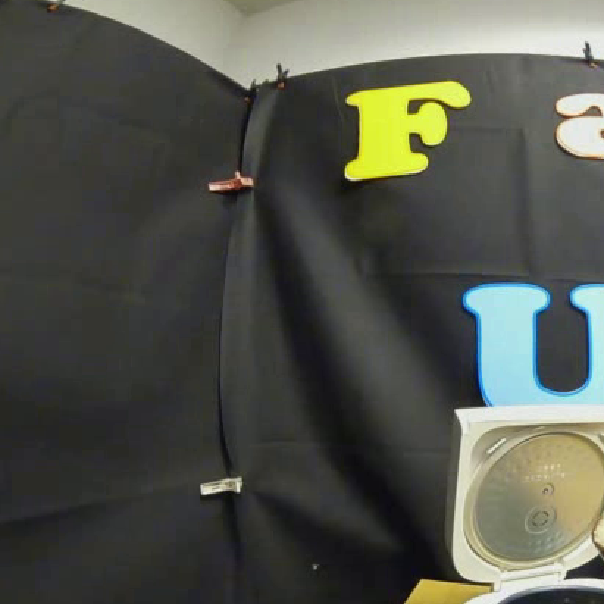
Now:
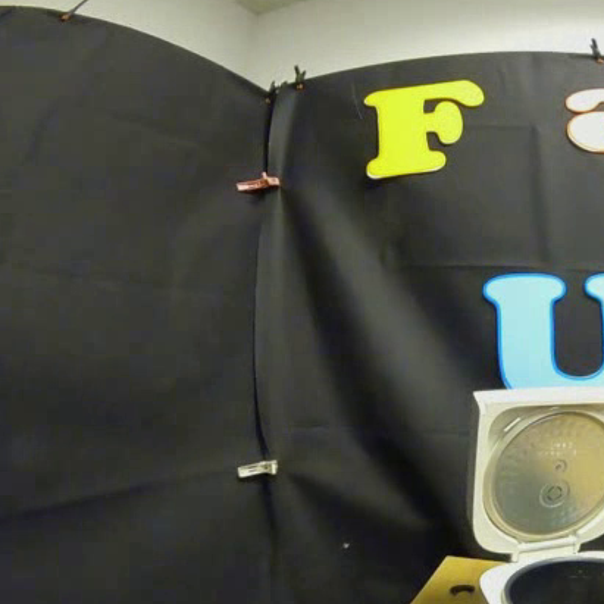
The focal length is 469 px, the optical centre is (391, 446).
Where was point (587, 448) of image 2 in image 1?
[576, 471]
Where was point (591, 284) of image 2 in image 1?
[577, 295]
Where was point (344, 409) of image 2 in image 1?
[314, 423]
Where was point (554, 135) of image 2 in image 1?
[542, 140]
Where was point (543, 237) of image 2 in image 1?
[527, 245]
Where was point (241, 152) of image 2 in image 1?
[216, 150]
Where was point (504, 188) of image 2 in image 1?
[489, 193]
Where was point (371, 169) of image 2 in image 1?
[349, 171]
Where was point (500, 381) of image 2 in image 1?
[479, 397]
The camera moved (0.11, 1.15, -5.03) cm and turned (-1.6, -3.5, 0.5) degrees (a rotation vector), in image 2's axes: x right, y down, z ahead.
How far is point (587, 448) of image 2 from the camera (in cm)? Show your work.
Match in image 1: (576, 471)
Lens distortion: too large to triangulate
Depth by eye: about 58.6 cm
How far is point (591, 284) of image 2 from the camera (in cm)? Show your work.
Match in image 1: (577, 295)
Lens distortion: too large to triangulate
Depth by eye: about 81.8 cm
